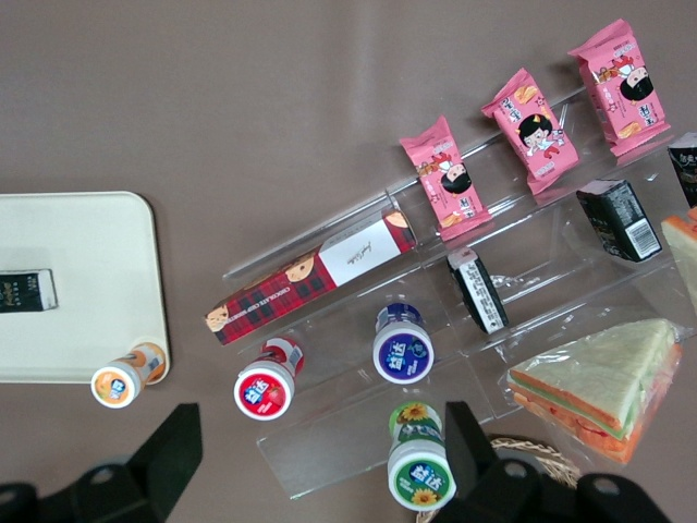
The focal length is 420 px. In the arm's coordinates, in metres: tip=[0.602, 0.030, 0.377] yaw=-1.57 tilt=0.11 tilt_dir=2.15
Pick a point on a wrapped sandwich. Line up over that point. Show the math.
Wrapped sandwich: pixel (598, 379)
Where the gripper would land: (369, 263)
Offset right in the image ≈ 0.182 m
Offset up in the image ≈ -0.072 m
Image right, in the arm's axes = (cos(yaw), sin(yaw)) = (cos(-1.57), sin(-1.57)) = (0.001, -1.000)
Image up, in the arm's axes = (-sin(yaw), cos(yaw)) = (1.000, 0.001)
Move = offset right × image right + offset up × image up = 0.182 × (0.001, -1.000) + (-0.072) × (1.000, 0.001) = (-0.072, -0.182) m
New position = tip + move = (0.602, 0.030) + (-0.072, -0.182) = (0.530, -0.152) m
Length of the move = √((-0.072)² + (-0.182)²) = 0.196 m
Lined up to begin with (within 0.02 m)? 0.196 ≥ 0.02, so no
